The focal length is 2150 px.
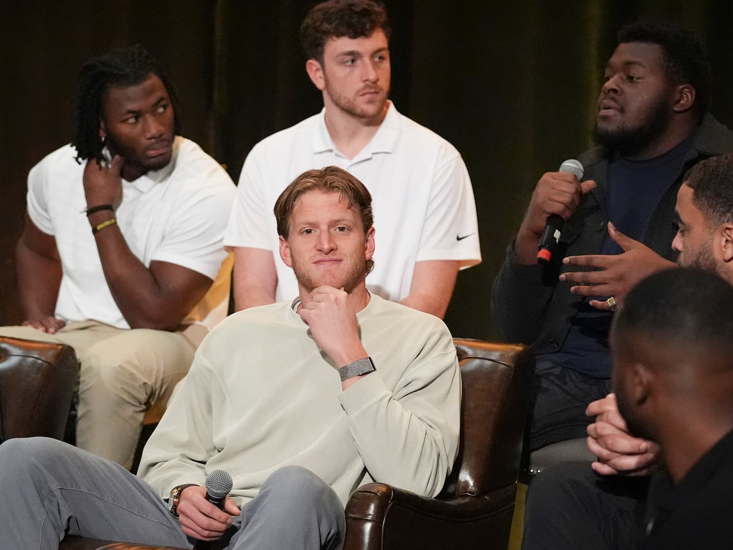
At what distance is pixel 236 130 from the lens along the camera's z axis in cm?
887

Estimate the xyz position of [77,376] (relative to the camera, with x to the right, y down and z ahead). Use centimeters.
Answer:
(-83, 29, 620)

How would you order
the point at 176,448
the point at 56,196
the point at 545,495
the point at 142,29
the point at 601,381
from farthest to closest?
the point at 142,29
the point at 56,196
the point at 601,381
the point at 176,448
the point at 545,495

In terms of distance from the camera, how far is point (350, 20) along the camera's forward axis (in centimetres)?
691

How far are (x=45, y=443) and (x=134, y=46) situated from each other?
3.18 m

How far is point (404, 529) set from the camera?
4.41m

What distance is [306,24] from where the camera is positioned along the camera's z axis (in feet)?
23.4

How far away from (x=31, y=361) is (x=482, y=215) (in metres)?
2.65

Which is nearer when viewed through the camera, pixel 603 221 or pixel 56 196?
pixel 603 221

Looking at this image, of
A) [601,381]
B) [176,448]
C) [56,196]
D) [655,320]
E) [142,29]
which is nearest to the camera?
[655,320]

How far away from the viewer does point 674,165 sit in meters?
6.20

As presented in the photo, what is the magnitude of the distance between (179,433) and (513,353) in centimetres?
84

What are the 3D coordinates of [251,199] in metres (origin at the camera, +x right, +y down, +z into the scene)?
(-0.37, -0.24, 6.90)

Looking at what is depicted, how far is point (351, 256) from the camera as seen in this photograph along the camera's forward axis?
5097 mm

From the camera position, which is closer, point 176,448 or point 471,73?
point 176,448

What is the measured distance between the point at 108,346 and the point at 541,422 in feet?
5.00

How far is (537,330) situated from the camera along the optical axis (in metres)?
6.30

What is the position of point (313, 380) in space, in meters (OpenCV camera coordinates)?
(-0.12, 0.24, 4.95)

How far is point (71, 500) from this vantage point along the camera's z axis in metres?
4.63

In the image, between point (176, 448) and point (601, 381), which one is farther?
point (601, 381)

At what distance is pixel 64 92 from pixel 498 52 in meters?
2.51

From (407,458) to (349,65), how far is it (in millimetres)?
2555

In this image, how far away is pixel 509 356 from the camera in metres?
5.28
